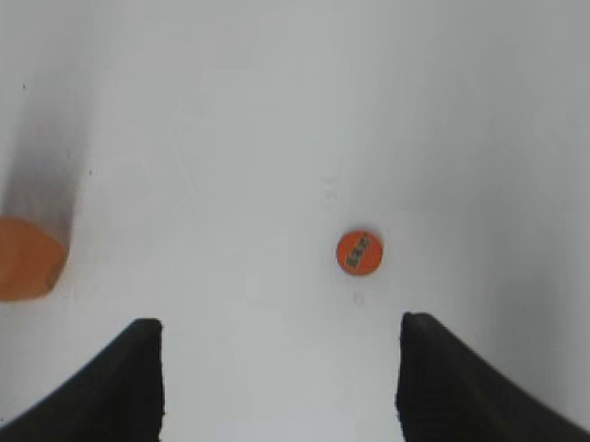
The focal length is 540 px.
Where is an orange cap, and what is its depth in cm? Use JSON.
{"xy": [358, 252], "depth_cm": 34.9}
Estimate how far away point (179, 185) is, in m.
0.385
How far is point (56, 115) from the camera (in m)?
0.414
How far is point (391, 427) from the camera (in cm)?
33.7
